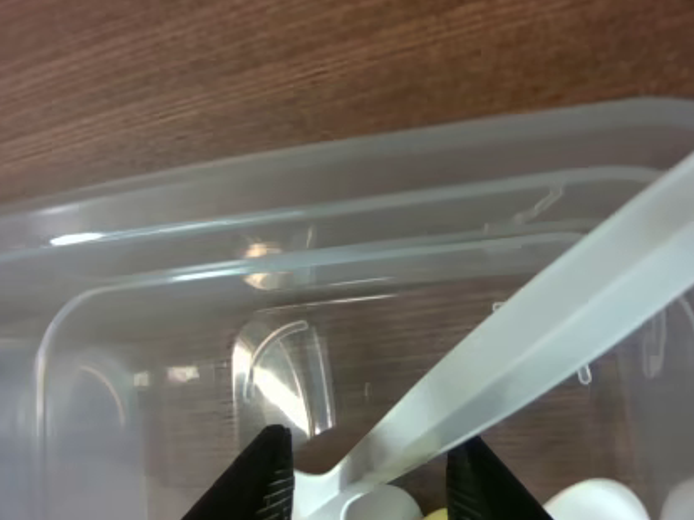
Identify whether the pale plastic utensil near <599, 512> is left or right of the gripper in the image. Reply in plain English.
To reach the pale plastic utensil near <599, 512>, the hand has to go right.

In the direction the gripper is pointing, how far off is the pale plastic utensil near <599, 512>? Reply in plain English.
The forward offset of the pale plastic utensil near <599, 512> from the gripper's fingertips along the gripper's pointing direction is 0.9 in.

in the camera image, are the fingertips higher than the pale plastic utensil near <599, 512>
Yes.

